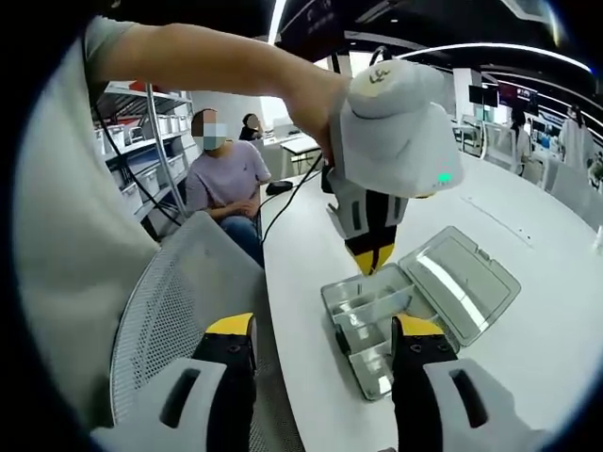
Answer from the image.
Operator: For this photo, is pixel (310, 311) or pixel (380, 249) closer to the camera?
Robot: It looks like pixel (380, 249) is nearer.
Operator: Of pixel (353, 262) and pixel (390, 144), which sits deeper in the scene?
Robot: Pixel (353, 262) is deeper.
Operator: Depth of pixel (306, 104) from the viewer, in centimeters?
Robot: Around 12.3 centimetres.
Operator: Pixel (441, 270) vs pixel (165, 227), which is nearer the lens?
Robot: Pixel (441, 270), it seems.
